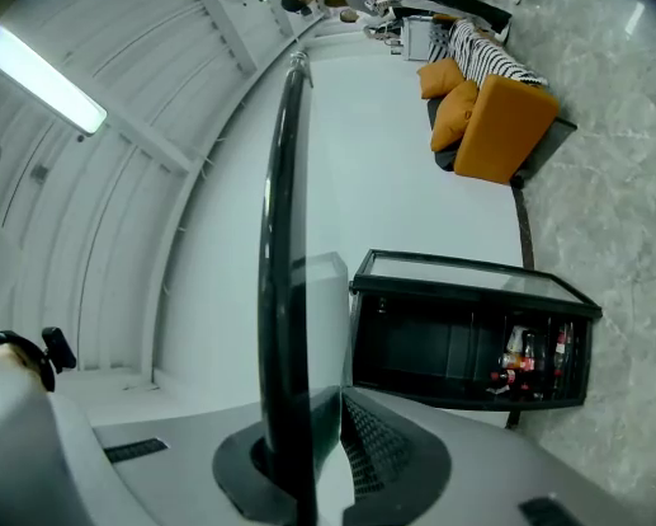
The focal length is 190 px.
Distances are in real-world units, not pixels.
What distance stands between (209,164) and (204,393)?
2036 mm

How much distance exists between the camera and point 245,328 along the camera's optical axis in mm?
1107

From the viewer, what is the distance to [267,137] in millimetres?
1609

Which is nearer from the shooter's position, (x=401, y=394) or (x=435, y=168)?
(x=401, y=394)

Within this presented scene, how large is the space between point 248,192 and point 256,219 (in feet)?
0.96

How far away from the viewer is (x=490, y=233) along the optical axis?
90.6 centimetres

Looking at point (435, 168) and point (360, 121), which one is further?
point (360, 121)

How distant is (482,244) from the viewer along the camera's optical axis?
0.90 m

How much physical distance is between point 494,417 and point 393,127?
2.01 m

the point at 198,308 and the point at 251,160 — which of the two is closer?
the point at 198,308

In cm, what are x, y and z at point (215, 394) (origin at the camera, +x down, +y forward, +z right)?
(87.1, 103.1, -79.5)

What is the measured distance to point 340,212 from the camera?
116.5 centimetres

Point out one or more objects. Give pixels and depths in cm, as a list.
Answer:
- fridge (467, 341): 71.0 cm
- shelf (429, 347): 75.4 cm

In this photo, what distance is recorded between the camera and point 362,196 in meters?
1.16

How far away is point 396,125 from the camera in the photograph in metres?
1.29

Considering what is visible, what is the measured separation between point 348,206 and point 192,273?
1.29 metres

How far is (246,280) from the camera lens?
1206 millimetres

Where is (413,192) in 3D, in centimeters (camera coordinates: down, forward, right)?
(-44.1, 109.1, 51.0)
